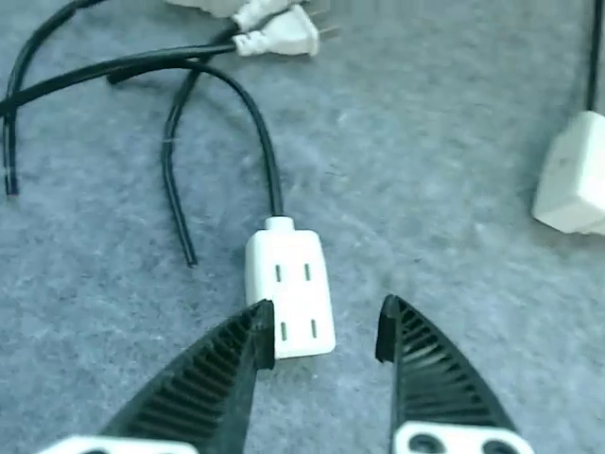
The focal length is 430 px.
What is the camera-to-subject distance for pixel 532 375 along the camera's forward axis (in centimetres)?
18.1

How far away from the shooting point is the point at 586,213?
0.584ft

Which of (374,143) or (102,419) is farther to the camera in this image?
(374,143)

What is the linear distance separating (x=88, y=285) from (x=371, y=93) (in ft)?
0.500

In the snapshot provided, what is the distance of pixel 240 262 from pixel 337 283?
42 millimetres

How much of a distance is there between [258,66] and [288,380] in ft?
0.469

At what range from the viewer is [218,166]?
0.623 feet

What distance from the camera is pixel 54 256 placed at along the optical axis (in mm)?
173

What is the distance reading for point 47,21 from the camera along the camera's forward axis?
196 millimetres

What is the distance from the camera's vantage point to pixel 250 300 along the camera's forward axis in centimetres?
16.6

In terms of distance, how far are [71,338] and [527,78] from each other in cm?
24.1

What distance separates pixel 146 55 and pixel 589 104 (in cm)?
21.3

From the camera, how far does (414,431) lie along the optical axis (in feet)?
0.248

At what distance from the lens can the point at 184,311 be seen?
17.3cm

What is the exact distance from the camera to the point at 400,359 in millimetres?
100

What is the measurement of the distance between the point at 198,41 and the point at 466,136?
0.136 metres

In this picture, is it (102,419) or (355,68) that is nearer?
(102,419)

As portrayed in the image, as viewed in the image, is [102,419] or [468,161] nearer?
[102,419]

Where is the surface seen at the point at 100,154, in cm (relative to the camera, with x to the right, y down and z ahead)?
(-9.2, -3.2, 18.6)

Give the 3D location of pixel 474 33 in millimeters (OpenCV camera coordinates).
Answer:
(84, -101, 222)

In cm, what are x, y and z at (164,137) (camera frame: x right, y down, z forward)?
(-6.5, -4.0, 18.9)
